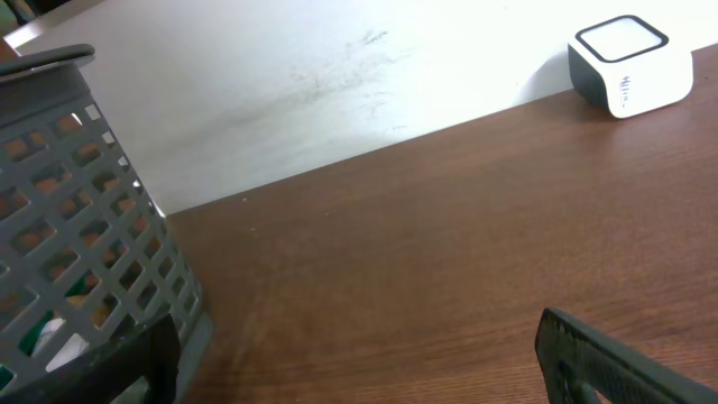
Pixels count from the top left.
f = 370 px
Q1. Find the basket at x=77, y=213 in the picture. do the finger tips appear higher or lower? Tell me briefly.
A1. The finger tips are lower in the picture.

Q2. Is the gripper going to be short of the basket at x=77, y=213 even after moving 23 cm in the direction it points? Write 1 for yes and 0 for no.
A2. 0

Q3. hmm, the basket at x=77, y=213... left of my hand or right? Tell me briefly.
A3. Confirmed: left.

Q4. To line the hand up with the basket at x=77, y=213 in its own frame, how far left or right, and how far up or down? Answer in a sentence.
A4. Shift 19.7 cm to the left and 4.6 cm down.

